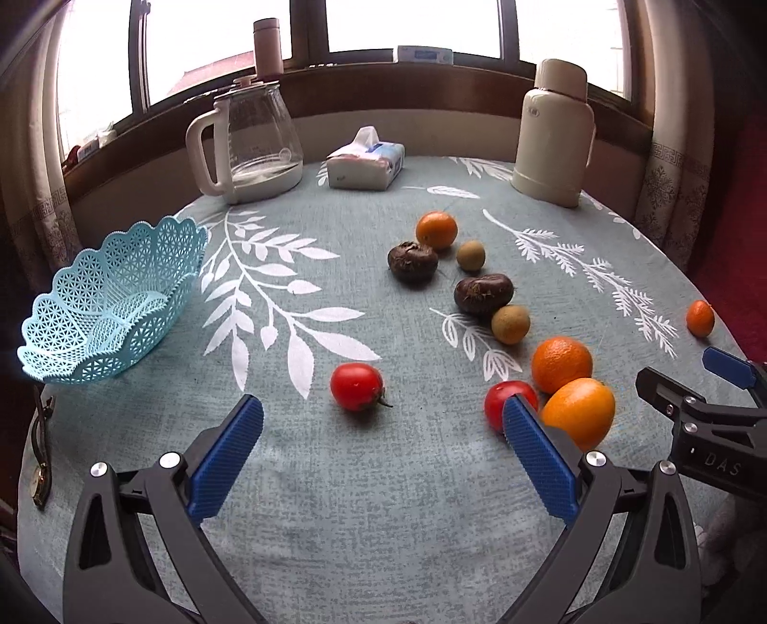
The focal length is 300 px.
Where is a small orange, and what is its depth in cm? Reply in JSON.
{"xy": [581, 408], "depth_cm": 10.7}
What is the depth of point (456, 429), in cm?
14.4
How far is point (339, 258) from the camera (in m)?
0.265
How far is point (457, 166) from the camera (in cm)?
48.1
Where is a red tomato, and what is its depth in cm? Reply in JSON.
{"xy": [355, 384], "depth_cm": 14.4}
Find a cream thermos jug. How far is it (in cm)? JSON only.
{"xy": [557, 131], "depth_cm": 31.6}
